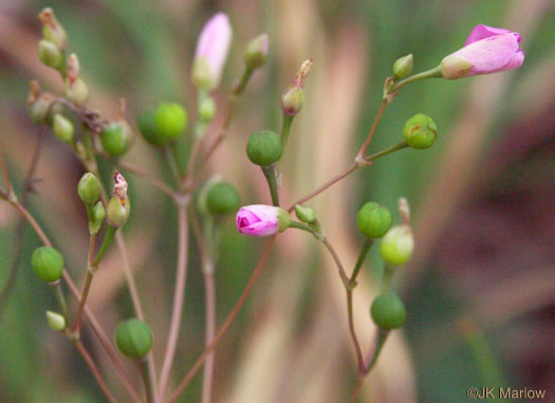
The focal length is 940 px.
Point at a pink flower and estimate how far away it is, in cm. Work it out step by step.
Location: (484, 53)
Opposite edges: (440, 68), (519, 41)
Apparent size = √((519 − 440)² + (68 − 41)²) = 83 px
Physical size ≈ 1.1 cm
Distance from the camera = focal length × physical size ÷ apparent size = 940 × 1.1 ÷ 83 = 12.5 cm
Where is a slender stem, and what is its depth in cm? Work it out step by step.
Location: (225, 325)
Opposite edges: (172, 401), (274, 236)
Apparent size = √((274 − 172)² + (401 − 236)²) = 194 px
Physical size ≈ 2.6 cm
Distance from the camera = focal length × physical size ÷ apparent size = 940 × 2.6 ÷ 194 = 12.6 cm
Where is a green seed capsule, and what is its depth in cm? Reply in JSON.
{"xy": [398, 245], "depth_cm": 11.8}
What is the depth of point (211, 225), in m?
0.147
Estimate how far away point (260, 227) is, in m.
0.114
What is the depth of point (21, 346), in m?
0.173
